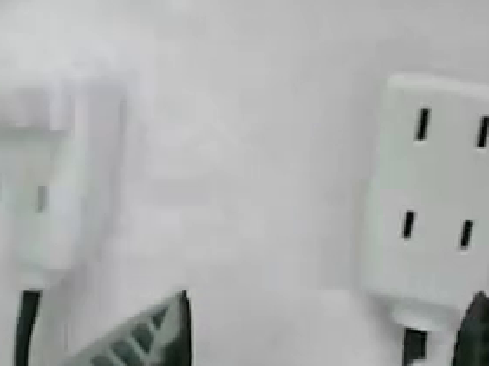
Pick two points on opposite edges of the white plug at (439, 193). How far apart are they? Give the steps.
Real size ≈ 5.9 cm
Endpoints: (419, 328), (456, 82)
Apparent size = √((456 - 419)² + (328 - 82)²) = 249 px
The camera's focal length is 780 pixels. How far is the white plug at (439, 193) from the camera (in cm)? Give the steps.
Depth = focal length × real size / apparent size = 780 × 5.9 / 249 = 18.5 cm
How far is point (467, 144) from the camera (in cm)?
18.0
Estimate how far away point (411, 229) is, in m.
0.187
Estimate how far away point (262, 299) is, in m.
0.197
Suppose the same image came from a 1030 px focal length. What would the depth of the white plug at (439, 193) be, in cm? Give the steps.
Depth = focal length × real size / apparent size = 1030 × 5.9 / 249 = 24.4 cm
